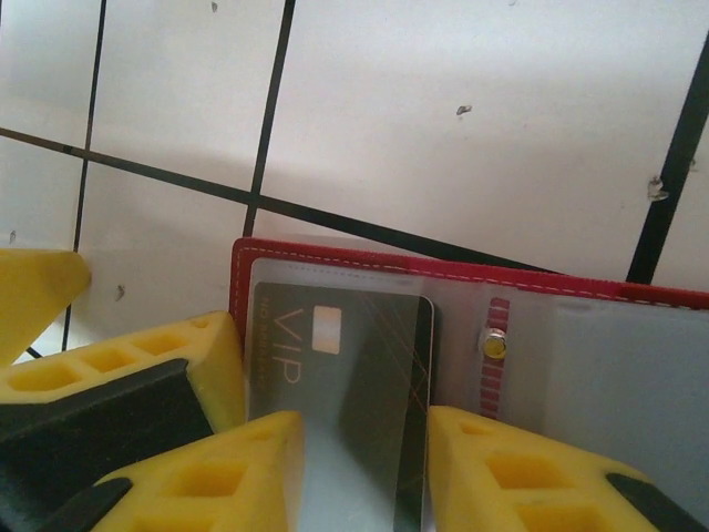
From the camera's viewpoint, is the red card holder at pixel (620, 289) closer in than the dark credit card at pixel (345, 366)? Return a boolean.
true
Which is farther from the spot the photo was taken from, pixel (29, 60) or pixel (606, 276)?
pixel (29, 60)
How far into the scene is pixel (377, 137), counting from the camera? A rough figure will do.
11 centimetres
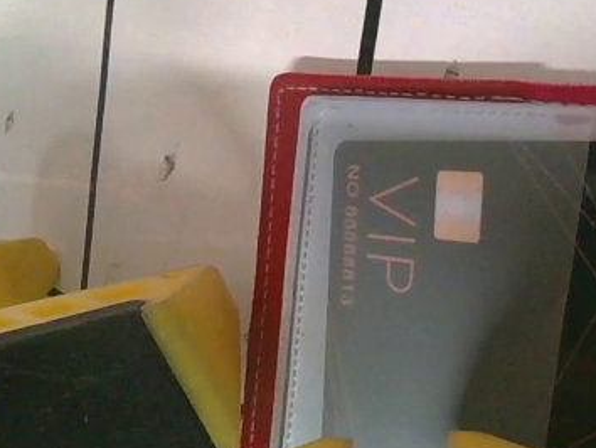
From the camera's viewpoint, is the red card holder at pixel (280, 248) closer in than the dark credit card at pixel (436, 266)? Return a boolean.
false
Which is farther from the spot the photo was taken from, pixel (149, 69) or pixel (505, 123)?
pixel (149, 69)
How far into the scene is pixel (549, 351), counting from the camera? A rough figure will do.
9 centimetres
